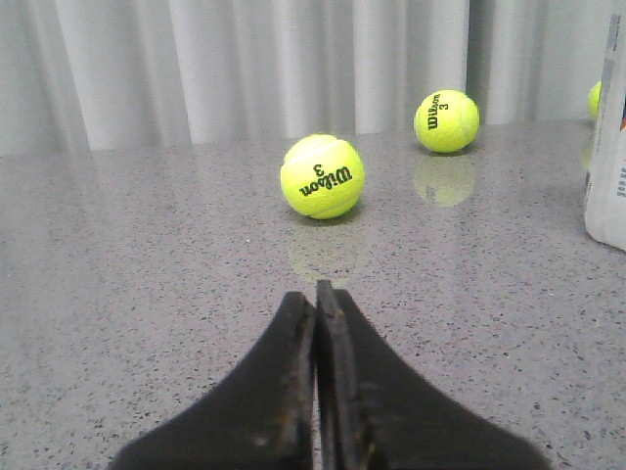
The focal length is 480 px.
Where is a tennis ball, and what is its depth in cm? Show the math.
Location: (323, 171)
Edges: (309, 215), (335, 137)
Size in pixels = √((335 - 309)² + (215 - 137)²) = 82 px
Real size ≈ 6.4 cm
Depth = focal length × real size / size in pixels = 480 × 6.4 / 82 = 37.5 cm
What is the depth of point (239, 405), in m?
0.070
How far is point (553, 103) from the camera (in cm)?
65.9
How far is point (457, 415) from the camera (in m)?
0.068
